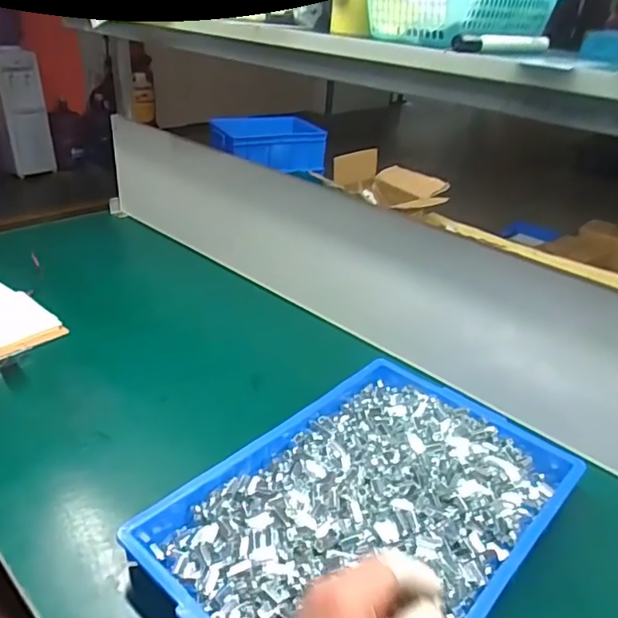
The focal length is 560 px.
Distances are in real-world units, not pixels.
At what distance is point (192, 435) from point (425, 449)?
1.028ft

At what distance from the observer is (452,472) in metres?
0.589

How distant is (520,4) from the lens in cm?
62.3

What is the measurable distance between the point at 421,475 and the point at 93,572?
42.5 centimetres

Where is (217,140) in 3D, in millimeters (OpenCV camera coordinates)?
(-294, -541, 1794)

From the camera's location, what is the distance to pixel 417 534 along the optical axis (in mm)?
524

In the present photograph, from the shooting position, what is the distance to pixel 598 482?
0.657 metres

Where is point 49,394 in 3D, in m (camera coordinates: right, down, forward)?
(-0.353, 0.116, 0.756)

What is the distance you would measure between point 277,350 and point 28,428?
35.4cm

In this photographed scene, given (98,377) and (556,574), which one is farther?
(98,377)

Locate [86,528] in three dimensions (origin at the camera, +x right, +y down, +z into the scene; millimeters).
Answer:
(-277, 274, 694)

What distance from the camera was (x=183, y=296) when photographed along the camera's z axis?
100.3cm

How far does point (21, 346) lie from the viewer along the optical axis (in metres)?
0.799

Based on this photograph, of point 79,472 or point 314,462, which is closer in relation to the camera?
point 314,462

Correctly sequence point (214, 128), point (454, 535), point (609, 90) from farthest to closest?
point (214, 128), point (454, 535), point (609, 90)

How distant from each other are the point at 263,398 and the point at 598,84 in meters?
0.533

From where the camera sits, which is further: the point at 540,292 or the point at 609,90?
the point at 540,292

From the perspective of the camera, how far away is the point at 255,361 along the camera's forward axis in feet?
2.730

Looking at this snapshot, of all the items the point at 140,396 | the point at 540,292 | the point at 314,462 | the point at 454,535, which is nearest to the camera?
the point at 454,535

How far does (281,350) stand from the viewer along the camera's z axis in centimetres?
85.3

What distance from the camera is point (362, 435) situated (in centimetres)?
64.0

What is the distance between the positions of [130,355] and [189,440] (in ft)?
0.617

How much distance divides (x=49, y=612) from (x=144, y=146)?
34.10 inches
